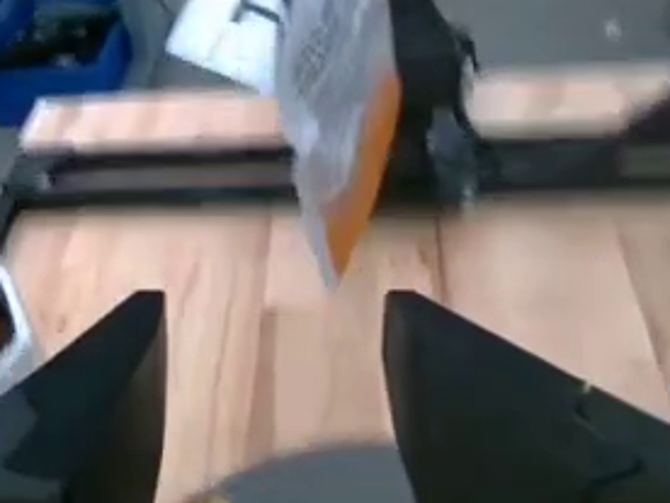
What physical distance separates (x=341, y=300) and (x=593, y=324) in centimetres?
18.2

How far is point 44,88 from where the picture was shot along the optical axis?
7.146 ft

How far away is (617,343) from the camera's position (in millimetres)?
593

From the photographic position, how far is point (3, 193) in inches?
28.03

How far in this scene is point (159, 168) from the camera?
2.425ft

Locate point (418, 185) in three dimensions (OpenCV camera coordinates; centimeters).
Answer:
(6.9, -5.8, 69.5)

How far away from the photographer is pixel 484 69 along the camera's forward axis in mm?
2377

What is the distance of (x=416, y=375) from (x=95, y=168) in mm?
698

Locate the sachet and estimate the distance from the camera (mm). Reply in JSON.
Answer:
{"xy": [321, 40], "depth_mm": 146}

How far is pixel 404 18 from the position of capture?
0.588 meters

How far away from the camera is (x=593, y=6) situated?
2.575 metres

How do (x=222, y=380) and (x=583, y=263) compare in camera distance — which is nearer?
(x=222, y=380)

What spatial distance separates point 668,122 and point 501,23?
201.8 centimetres

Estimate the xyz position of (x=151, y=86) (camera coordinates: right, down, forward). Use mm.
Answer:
(-571, -513, 2364)

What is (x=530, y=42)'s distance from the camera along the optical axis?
2.452 metres

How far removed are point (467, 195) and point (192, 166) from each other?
0.824 feet

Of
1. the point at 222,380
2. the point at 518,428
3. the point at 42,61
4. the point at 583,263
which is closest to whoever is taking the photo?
the point at 518,428

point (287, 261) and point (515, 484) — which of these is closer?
point (515, 484)
